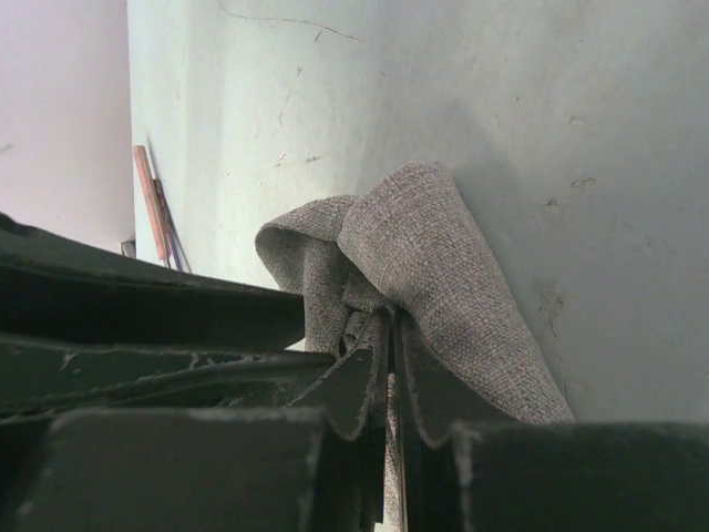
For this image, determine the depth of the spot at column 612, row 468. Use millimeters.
30
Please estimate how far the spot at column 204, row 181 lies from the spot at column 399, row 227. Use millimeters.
247
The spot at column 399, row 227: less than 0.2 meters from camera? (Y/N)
Y
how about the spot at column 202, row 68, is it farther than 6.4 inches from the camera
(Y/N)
Y
